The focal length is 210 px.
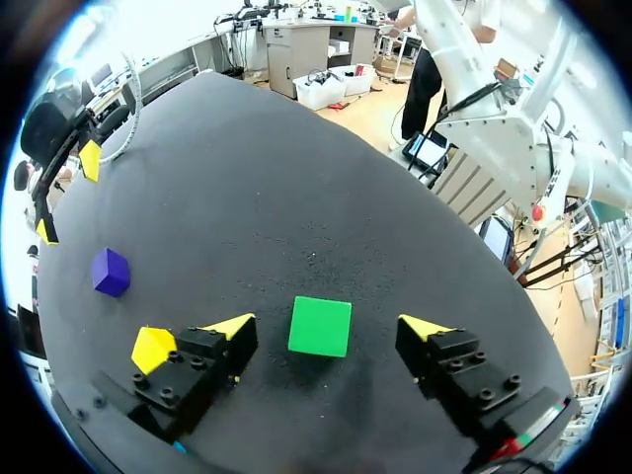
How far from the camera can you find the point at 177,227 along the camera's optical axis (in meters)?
0.15

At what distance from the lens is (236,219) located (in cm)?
15.8

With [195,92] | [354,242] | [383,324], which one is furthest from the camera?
[195,92]

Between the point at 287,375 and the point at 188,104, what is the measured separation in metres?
0.41

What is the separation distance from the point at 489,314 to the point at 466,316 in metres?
0.03

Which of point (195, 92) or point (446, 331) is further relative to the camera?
point (195, 92)

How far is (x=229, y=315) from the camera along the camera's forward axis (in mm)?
127

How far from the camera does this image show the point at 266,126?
208mm

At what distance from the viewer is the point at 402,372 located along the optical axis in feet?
0.38

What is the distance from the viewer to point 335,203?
16.9cm

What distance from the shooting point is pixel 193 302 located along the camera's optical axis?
0.419 ft

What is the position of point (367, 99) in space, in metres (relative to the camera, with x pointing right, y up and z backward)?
(0.397, 1.347, -1.601)

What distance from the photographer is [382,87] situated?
1782 mm

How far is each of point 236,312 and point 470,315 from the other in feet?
0.60

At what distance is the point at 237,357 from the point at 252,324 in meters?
0.02

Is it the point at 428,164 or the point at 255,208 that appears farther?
the point at 428,164

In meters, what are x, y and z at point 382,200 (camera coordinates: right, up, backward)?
(0.049, 0.036, -0.174)

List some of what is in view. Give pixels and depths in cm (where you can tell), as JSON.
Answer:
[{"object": "yellow cube", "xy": [154, 348]}, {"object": "green cube", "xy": [321, 326], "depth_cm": 10.1}]
